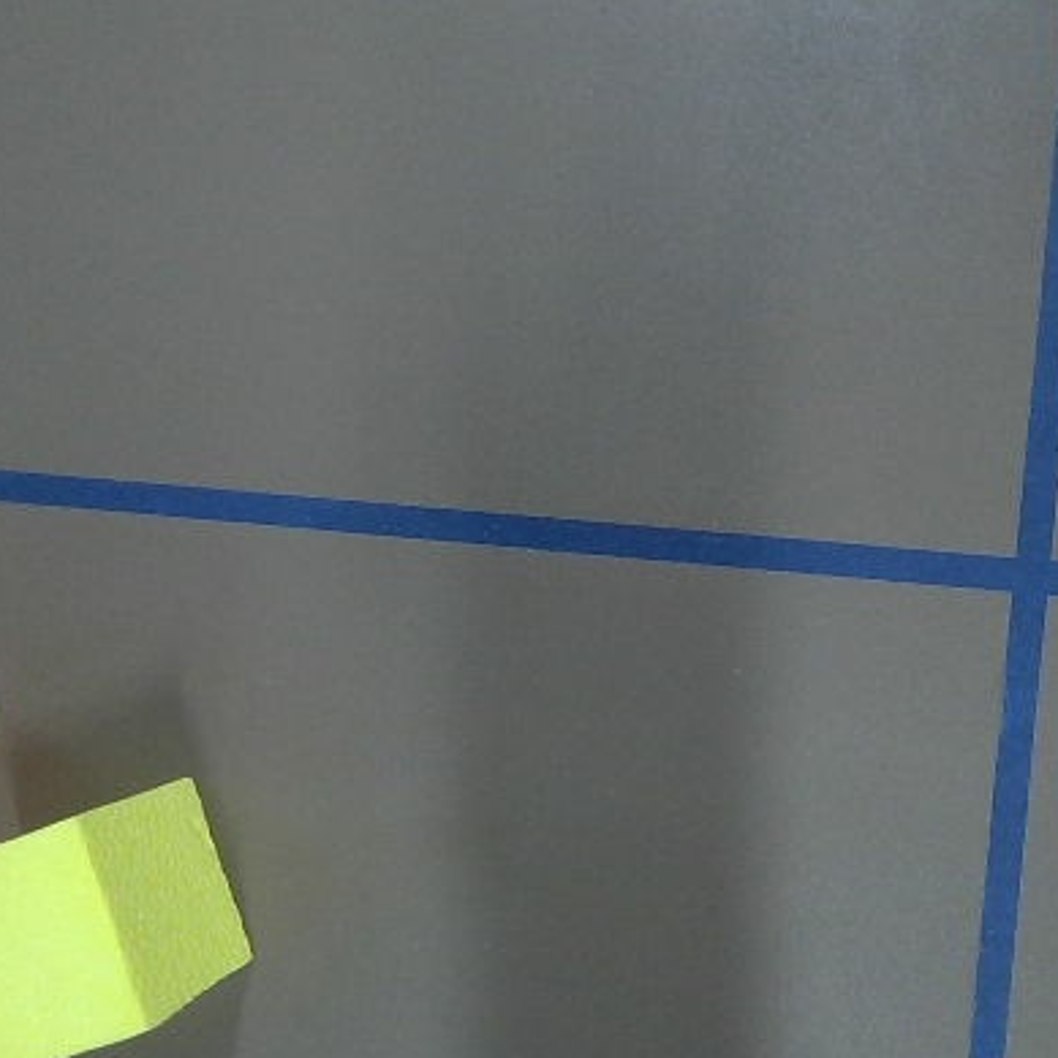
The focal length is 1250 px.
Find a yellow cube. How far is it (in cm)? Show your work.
Pixel: (55, 945)
Edge pixels: (36, 832), (108, 1043)
Apparent size = sqrt((108 - 36)^2 + (1043 - 832)^2) = 223 px
True size ≈ 5.9 cm
Distance from the camera = focal length * true size / apparent size = 1250 * 5.9 / 223 = 33.1 cm
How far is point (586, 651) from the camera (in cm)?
38.0
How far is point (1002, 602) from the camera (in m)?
0.366
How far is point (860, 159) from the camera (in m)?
0.370
